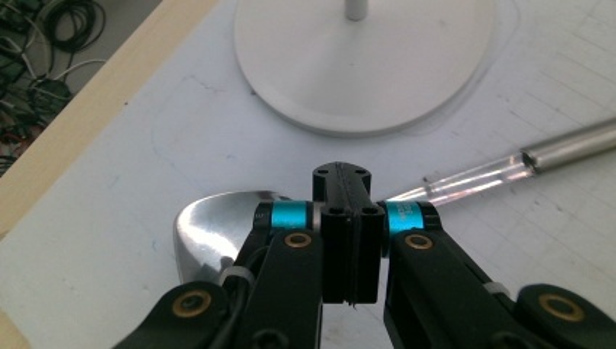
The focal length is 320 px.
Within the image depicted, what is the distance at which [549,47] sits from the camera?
9.31 inches

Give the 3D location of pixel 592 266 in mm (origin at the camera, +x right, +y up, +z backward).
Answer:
(184, -60, -203)

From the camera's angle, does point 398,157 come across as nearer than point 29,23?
Yes

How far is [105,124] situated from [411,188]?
279mm

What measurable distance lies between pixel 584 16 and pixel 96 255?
43.2 centimetres

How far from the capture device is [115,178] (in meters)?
0.28

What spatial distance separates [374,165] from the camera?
0.791ft

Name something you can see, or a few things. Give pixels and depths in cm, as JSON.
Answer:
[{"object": "spatula", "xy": [211, 224], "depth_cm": 22.4}]

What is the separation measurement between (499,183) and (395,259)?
19.4 cm

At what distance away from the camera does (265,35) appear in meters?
0.27

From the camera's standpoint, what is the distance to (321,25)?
10.24 inches

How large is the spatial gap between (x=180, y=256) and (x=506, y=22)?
30.4 centimetres

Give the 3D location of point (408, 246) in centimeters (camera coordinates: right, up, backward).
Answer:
(2.1, -1.5, -6.7)

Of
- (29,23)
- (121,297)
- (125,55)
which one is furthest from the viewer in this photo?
(29,23)

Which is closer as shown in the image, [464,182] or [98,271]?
[464,182]

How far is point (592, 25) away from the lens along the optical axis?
235 millimetres

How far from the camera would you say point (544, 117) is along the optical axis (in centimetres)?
22.7

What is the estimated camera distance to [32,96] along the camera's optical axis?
116.0 cm
